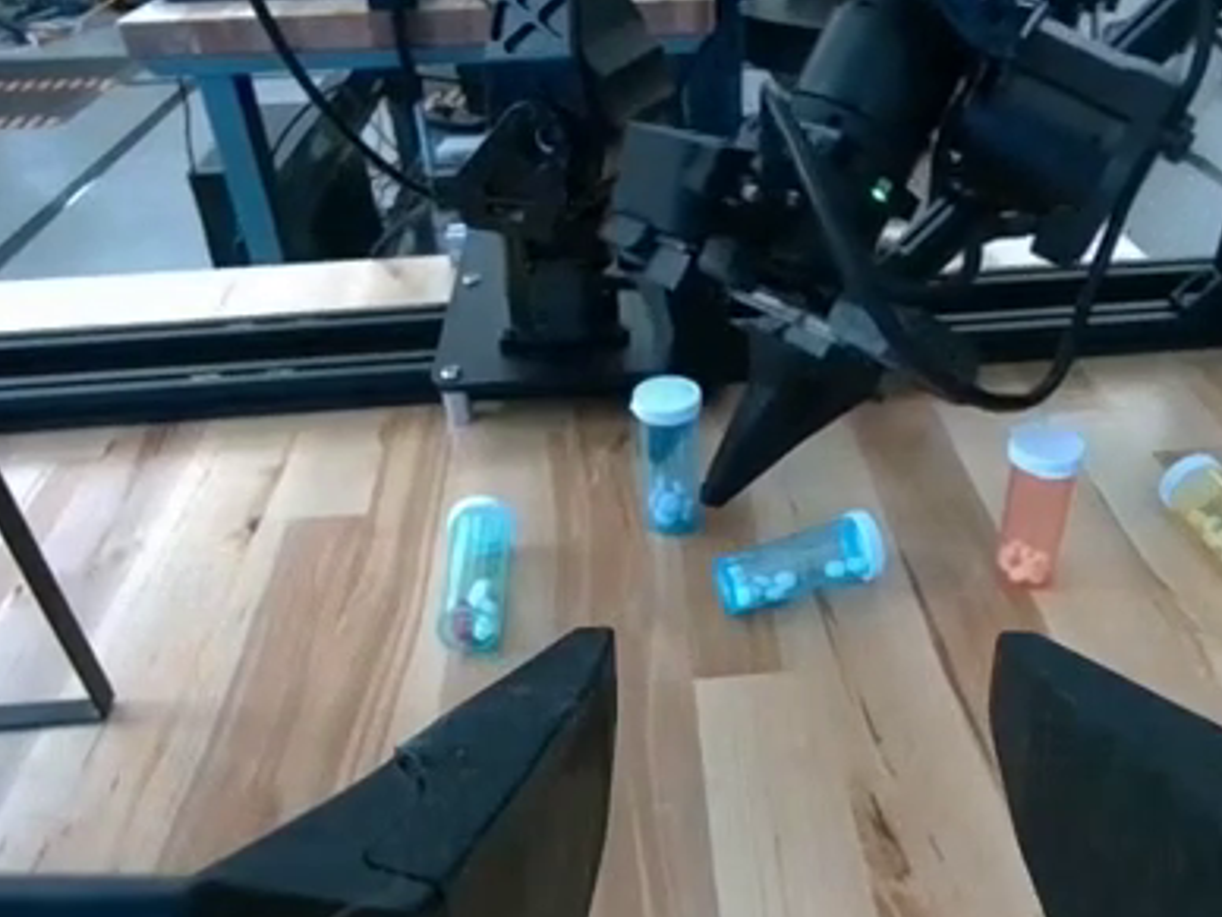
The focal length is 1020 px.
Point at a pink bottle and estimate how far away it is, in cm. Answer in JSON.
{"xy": [1050, 449], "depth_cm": 35.9}
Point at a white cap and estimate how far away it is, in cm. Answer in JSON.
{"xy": [666, 404], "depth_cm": 39.1}
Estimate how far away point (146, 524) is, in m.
0.433
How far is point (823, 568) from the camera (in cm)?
39.0
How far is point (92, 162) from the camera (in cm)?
329.0
